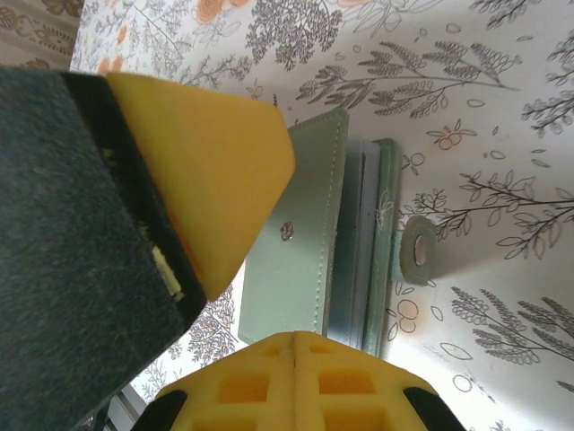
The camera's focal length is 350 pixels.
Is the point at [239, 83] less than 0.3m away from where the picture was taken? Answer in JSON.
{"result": true}
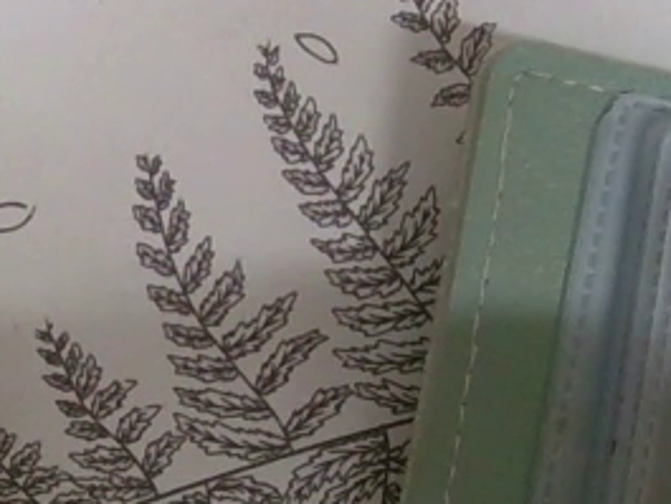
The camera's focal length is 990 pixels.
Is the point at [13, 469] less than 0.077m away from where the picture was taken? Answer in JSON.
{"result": false}
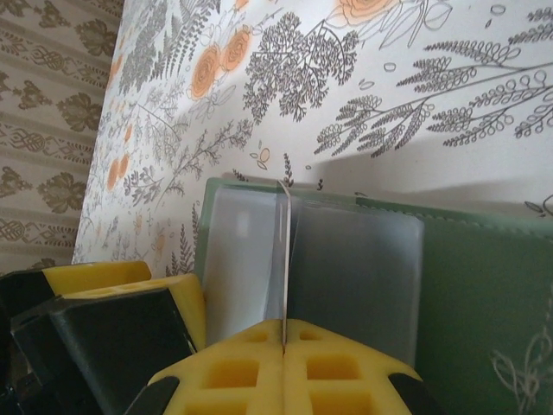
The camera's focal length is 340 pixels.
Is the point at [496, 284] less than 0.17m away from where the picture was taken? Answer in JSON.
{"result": true}
